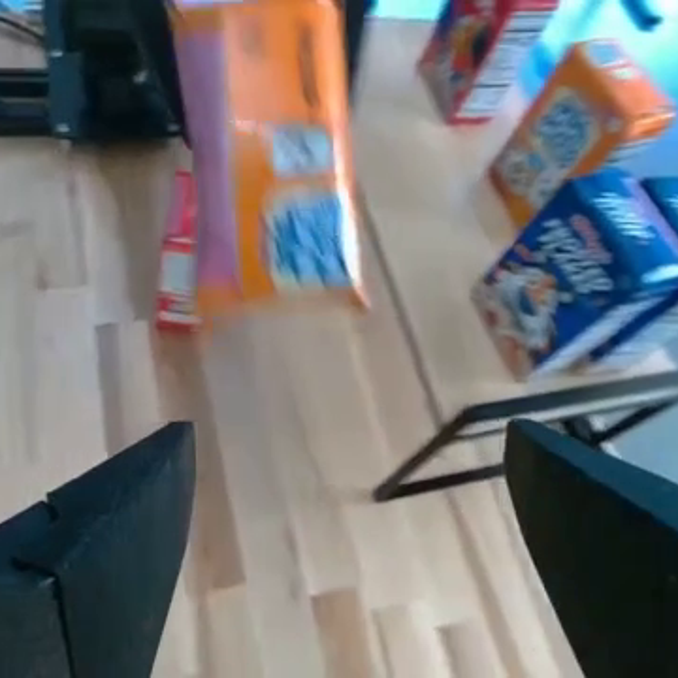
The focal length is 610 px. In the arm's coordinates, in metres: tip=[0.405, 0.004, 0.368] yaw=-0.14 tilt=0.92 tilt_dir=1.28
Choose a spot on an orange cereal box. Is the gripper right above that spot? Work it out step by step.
Orange cereal box: at (260, 59)
Going straight down, the gripper lands at: (212, 639)
Error right in the image ≈ -0.022 m (as if seen from straight overhead; perspective puts the point's pixel right of the landing spot)
Error up in the image ≈ 0.081 m
Image right, in the arm's axes = (cos(yaw), sin(yaw)) = (cos(-0.14), sin(-0.14)) = (0.990, -0.140)
Image up, in the arm's axes = (-sin(yaw), cos(yaw)) = (0.140, 0.990)
Move = error right × image right + error up × image up = -0.022 × (0.990, -0.140) + 0.081 × (0.140, 0.990) = (-0.010, 0.083) m
New position = tip + move = (0.405, 0.004) + (-0.010, 0.083) = (0.395, 0.087) m
Length of the move = √((-0.010)² + 0.083²) = 0.084 m
Lined up (within 0.02 m)? 0.084 ≥ 0.02, so no
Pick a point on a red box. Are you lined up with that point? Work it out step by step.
Red box: at (483, 48)
Going straight down, the gripper lands at: (212, 639)
Error right in the image ≈ 0.159 m
Error up in the image ≈ 0.388 m
Image right, in the arm's axes = (cos(yaw), sin(yaw)) = (cos(-0.14), sin(-0.14)) = (0.990, -0.140)
Image up, in the arm's axes = (-sin(yaw), cos(yaw)) = (0.140, 0.990)
Move = error right × image right + error up × image up = 0.159 × (0.990, -0.140) + 0.388 × (0.140, 0.990) = (0.212, 0.362) m
New position = tip + move = (0.405, 0.004) + (0.212, 0.362) = (0.617, 0.366) m
Length of the move = √(0.212² + 0.362²) = 0.420 m
Lined up (within 0.02 m)? 0.420 ≥ 0.02, so no
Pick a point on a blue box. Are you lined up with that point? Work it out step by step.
Blue box: at (596, 262)
Going straight down, the gripper lands at: (212, 639)
Error right in the image ≈ 0.176 m
Error up in the image ≈ 0.164 m
Image right, in the arm's axes = (cos(yaw), sin(yaw)) = (cos(-0.14), sin(-0.14)) = (0.990, -0.140)
Image up, in the arm's axes = (-sin(yaw), cos(yaw)) = (0.140, 0.990)
Move = error right × image right + error up × image up = 0.176 × (0.990, -0.140) + 0.164 × (0.140, 0.990) = (0.197, 0.138) m
New position = tip + move = (0.405, 0.004) + (0.197, 0.138) = (0.602, 0.142) m
Length of the move = √(0.197² + 0.138²) = 0.241 m
Lined up (within 0.02 m)? 0.241 ≥ 0.02, so no
